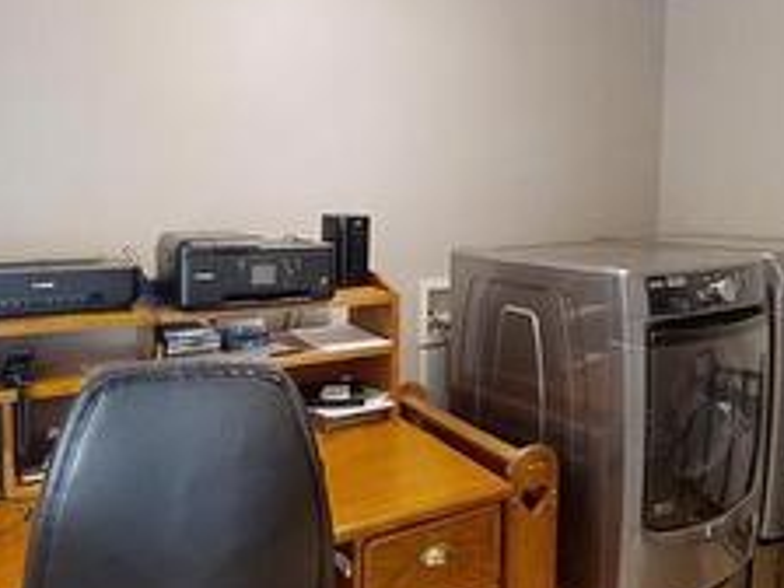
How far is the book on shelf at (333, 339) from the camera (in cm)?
192.6
